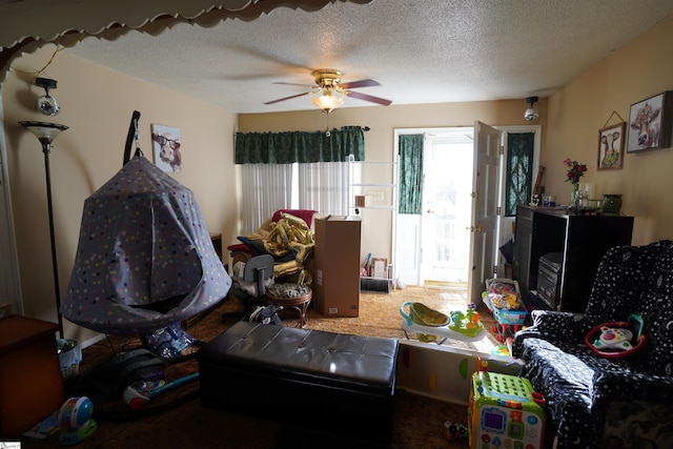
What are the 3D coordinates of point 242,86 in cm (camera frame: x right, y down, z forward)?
(-98, -143, 334)

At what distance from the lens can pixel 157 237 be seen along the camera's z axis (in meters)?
1.80

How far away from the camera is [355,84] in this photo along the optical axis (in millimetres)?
2611

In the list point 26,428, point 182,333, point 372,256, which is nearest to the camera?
point 26,428

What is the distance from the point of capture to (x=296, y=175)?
15.0 feet

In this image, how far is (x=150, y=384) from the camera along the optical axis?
2.04 m

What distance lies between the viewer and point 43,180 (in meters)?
2.37

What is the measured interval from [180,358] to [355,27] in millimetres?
2653

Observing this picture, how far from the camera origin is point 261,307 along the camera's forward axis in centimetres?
277

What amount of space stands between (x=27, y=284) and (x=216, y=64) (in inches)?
85.9

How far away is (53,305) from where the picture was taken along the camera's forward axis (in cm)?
246

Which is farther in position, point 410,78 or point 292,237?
point 292,237

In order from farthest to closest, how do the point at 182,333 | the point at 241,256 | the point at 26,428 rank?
the point at 241,256 → the point at 182,333 → the point at 26,428

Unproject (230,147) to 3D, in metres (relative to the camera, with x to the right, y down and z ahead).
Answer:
(-1.52, -1.10, 4.61)

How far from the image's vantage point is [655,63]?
1.99m

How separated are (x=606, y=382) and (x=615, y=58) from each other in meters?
2.42

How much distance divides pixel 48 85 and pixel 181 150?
145 centimetres

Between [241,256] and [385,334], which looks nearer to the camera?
[385,334]

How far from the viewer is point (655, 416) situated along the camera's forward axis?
4.09 feet

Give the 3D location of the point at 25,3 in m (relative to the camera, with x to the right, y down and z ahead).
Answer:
(-1.16, -0.83, 1.20)

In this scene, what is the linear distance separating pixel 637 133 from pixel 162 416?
3.41 meters

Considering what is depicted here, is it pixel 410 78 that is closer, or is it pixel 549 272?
pixel 549 272

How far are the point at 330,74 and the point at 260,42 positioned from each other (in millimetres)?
697
